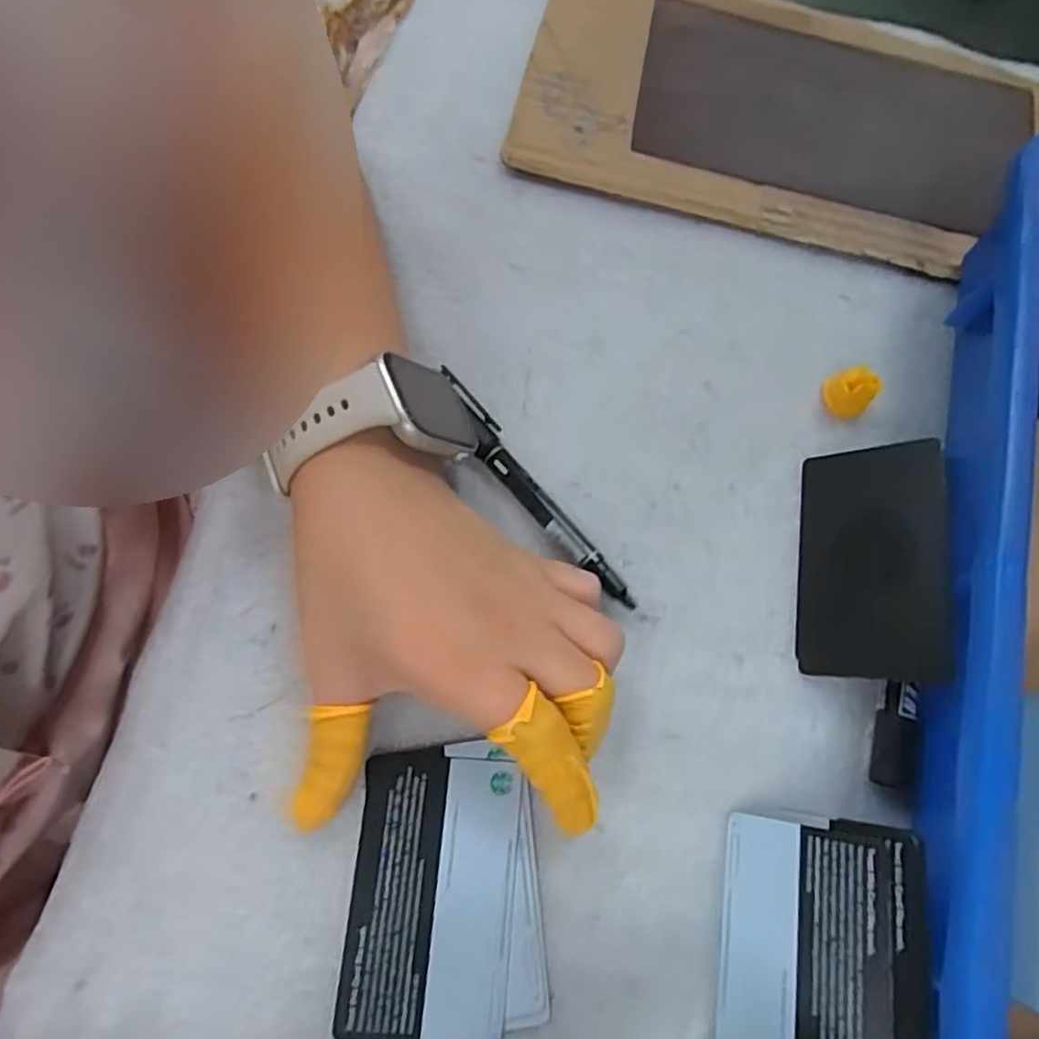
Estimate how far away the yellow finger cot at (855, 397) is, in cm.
29.5
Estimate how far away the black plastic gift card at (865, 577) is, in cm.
26.4
